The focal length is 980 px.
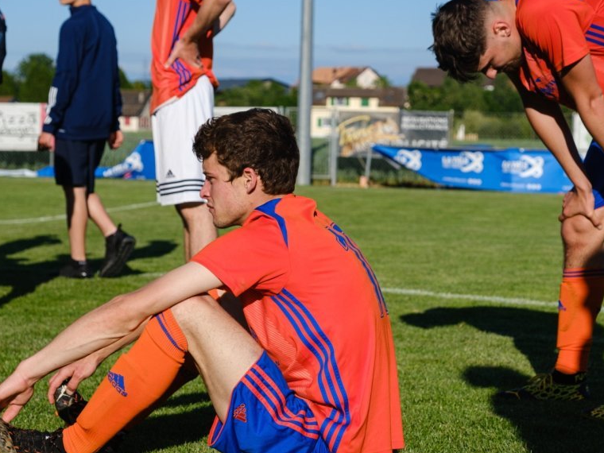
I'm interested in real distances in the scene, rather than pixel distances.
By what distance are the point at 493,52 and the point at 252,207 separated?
4.15 feet

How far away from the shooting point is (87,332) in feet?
9.12

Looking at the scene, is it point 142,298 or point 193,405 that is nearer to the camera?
point 142,298

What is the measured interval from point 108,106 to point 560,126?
4.57 meters

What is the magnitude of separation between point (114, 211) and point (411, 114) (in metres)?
13.3

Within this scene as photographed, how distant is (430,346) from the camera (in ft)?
17.7

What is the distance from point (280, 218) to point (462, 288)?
4982 millimetres

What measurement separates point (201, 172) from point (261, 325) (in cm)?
267

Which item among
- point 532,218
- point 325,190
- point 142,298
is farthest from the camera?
point 325,190

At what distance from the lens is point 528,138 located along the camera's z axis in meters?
32.7

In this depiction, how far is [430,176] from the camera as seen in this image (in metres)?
24.1

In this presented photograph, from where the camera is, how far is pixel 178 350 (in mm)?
2862

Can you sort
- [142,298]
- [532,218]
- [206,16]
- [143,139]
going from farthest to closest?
[143,139]
[532,218]
[206,16]
[142,298]

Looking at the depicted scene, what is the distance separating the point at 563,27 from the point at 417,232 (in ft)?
28.8

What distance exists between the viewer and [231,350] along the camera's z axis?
2826 millimetres

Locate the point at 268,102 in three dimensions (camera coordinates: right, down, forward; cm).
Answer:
(-260, -954, 7528)

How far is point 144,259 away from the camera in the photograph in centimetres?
921

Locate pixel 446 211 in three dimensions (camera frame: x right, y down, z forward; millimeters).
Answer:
(2389, -256, 16337)

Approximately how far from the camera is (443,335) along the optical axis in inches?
225

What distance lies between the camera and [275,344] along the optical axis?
300 centimetres

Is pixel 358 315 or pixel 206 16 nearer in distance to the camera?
pixel 358 315

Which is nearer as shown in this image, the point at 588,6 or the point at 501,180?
the point at 588,6

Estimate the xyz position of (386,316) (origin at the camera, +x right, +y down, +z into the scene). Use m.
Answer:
(0.26, 0.28, 3.06)
